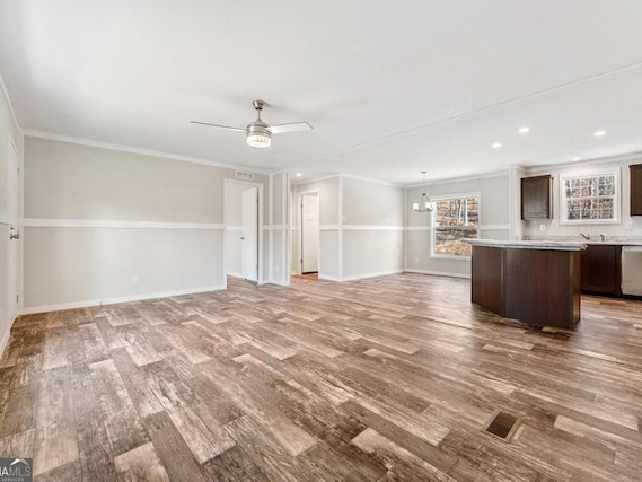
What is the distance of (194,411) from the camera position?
1878 mm

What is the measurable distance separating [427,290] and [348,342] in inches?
133

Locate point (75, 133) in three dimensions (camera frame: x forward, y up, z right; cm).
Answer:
(434, 153, -353)

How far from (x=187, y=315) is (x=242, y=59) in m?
3.17

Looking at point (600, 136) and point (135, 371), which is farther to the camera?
point (600, 136)

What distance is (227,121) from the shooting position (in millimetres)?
3813

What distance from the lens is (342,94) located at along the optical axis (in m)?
3.11

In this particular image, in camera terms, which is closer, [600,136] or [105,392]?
[105,392]

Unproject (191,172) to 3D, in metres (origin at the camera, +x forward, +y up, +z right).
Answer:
(5.61, 1.27, -2.41)

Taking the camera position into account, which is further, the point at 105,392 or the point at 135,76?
the point at 135,76

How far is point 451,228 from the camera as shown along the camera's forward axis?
25.9 feet

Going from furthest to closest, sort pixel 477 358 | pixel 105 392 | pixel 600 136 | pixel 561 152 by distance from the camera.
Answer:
pixel 561 152 → pixel 600 136 → pixel 477 358 → pixel 105 392

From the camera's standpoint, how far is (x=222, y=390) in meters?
2.14

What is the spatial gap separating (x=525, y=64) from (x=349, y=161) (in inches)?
145

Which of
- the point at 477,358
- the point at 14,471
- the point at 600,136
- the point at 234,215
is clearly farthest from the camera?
the point at 234,215

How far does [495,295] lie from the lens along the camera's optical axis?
4.16m

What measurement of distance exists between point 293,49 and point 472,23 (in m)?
1.28

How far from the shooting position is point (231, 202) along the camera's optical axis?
802cm

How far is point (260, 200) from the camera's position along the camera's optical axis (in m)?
6.79

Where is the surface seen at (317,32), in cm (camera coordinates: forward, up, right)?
(218, 150, -3)

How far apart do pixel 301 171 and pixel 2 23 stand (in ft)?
16.6

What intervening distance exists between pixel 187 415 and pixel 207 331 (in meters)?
1.66

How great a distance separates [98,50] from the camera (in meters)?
2.41
